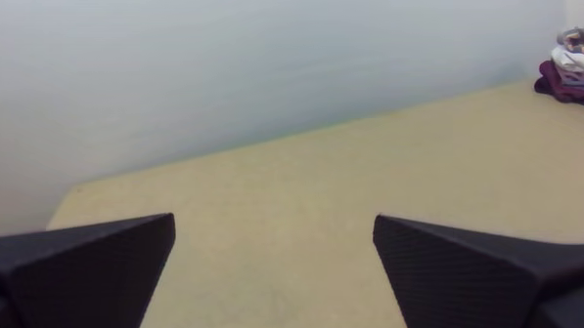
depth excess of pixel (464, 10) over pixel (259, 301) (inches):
16.2
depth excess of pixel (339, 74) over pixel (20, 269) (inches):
22.5
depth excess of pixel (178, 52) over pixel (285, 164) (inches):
3.0
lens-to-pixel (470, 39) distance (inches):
26.7
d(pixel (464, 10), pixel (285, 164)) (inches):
22.7
